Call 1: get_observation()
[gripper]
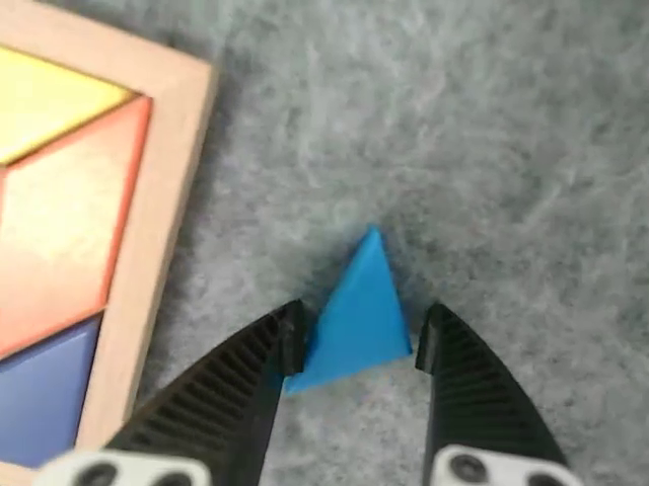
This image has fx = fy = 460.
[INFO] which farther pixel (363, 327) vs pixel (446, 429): Pixel (363, 327).
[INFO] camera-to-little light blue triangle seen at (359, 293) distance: 10.8 cm.
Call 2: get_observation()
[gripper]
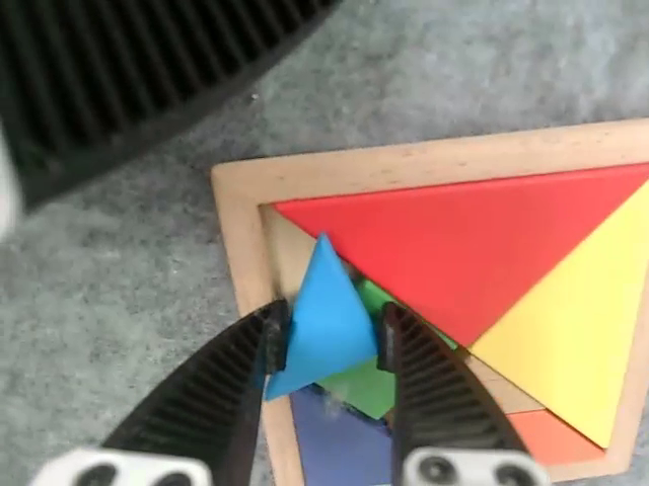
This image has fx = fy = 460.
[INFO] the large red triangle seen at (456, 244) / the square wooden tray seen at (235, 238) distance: 5.8 cm.
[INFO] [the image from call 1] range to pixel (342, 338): 11.1 cm.
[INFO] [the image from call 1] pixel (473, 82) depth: 10.0 cm.
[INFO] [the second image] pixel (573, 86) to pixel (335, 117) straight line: 6.3 cm.
